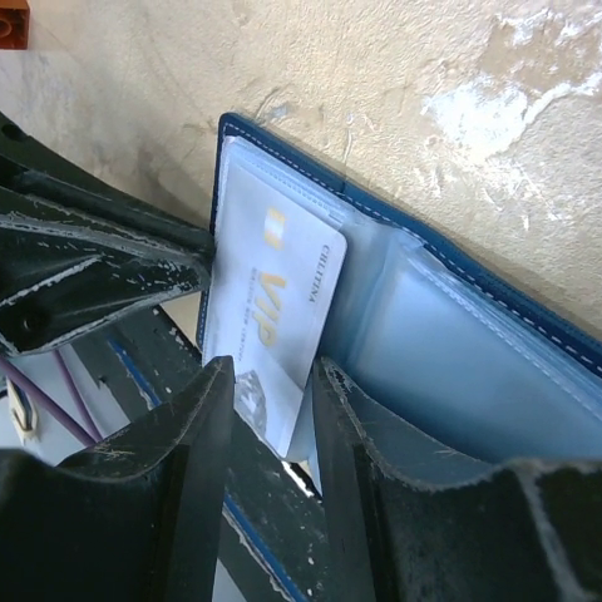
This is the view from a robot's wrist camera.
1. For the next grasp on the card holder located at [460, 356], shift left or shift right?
I'd say right.
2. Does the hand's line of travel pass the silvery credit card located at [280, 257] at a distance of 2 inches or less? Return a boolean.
true
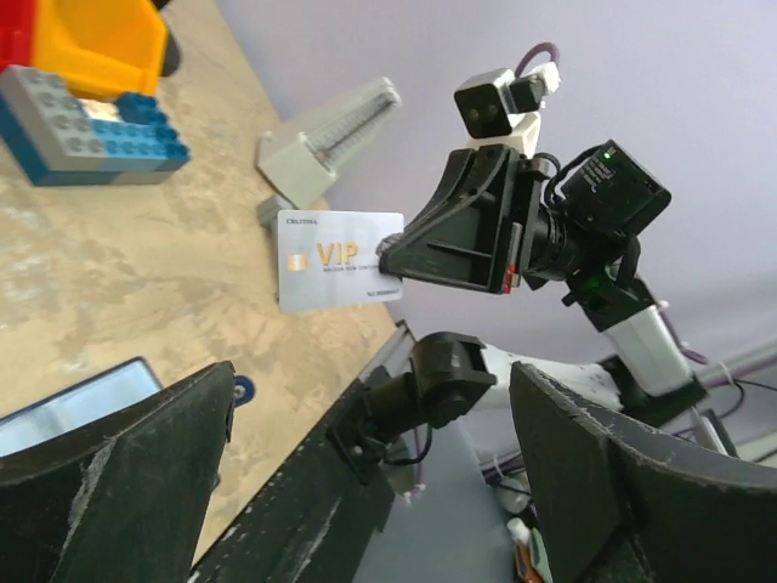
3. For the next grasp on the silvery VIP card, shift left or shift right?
I'd say left.
